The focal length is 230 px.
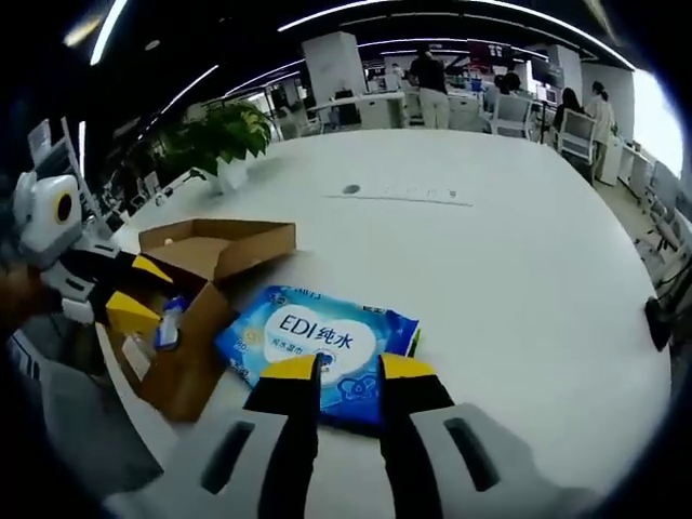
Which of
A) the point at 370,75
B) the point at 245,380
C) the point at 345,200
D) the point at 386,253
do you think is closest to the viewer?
the point at 245,380

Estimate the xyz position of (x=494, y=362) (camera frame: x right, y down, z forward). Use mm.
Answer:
(146, 106, 173)

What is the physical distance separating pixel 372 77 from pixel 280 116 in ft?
8.163

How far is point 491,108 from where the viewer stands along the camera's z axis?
1583mm

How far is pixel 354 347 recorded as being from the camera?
18.2 centimetres

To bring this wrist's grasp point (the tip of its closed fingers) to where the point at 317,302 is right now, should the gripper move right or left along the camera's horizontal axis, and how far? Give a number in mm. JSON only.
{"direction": "left", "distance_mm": 42}

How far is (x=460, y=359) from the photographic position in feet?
0.614

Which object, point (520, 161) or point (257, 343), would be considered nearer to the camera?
point (257, 343)

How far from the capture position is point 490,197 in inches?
14.60

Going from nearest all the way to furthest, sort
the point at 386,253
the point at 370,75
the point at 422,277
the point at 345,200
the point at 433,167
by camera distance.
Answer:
the point at 422,277 → the point at 386,253 → the point at 345,200 → the point at 433,167 → the point at 370,75

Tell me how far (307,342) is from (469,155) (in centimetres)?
62.9

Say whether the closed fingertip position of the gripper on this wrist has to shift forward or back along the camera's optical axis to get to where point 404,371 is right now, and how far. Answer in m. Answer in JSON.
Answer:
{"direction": "back", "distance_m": 0.038}

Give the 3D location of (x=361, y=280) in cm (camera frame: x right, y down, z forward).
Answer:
(1.8, 3.1, 28.8)

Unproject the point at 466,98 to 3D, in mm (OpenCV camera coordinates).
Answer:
(1374, -1807, 1896)

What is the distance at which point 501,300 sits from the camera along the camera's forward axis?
221mm

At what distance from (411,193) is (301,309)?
0.318 meters

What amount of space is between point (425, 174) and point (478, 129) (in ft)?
8.114

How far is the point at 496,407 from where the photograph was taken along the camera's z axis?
0.460 ft

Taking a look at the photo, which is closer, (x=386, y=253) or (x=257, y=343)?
(x=257, y=343)

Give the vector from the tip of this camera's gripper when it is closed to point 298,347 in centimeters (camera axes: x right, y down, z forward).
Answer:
(-5.4, 2.6, 6.1)

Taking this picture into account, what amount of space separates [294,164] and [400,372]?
2.406 feet

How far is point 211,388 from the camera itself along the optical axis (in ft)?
0.645

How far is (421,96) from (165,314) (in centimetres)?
276.1

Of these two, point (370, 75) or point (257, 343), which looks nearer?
point (257, 343)

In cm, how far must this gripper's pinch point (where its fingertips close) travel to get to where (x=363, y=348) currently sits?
5.7

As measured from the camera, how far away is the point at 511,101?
4.448ft

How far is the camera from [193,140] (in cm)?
47.0
